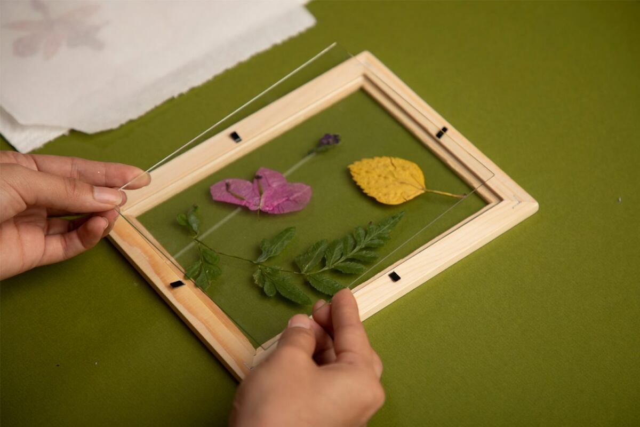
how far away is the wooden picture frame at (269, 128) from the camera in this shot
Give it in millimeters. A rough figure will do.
621
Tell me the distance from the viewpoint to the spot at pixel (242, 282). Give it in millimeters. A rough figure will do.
566
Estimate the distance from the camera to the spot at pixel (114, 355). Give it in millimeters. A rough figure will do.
561
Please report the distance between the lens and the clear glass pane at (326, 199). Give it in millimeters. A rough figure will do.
598
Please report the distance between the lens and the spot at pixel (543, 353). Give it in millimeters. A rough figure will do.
559
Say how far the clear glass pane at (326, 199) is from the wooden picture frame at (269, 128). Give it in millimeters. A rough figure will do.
60
